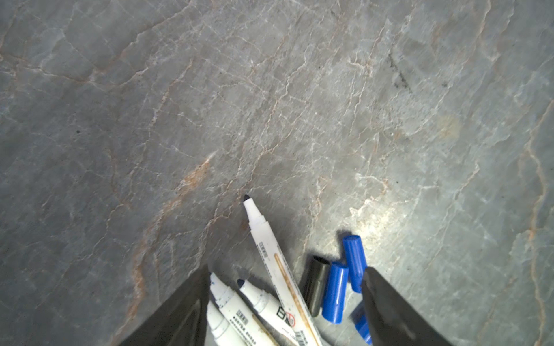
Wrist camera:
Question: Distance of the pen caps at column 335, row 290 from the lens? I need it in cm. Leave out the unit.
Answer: 13

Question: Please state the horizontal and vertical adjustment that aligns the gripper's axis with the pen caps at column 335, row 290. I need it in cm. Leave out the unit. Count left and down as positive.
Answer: -4, 4

